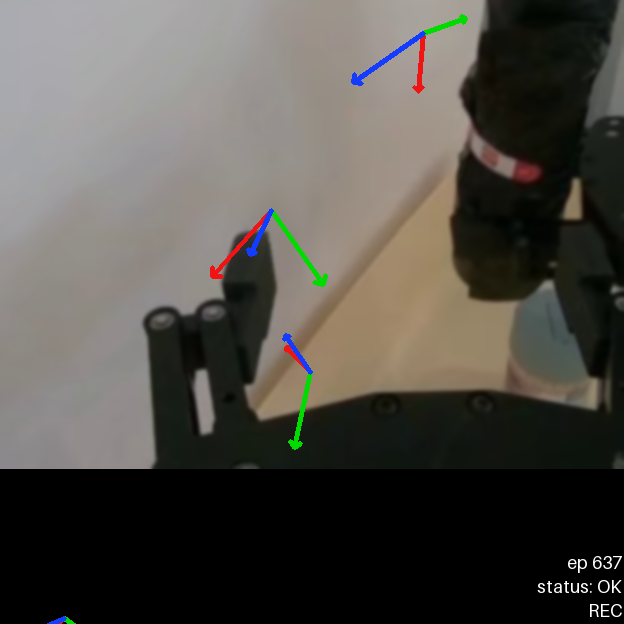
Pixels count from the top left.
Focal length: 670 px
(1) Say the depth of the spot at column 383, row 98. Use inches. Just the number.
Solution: 14.2
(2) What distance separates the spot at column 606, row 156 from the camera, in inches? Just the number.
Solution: 9.9
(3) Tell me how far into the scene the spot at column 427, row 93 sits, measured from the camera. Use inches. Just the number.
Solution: 16.3
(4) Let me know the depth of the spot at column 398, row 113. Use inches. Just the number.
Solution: 15.2
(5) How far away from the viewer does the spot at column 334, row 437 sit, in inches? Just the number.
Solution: 4.4
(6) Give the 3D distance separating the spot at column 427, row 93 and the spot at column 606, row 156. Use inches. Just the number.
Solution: 7.0
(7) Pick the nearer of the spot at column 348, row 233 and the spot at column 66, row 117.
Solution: spot at column 66, row 117
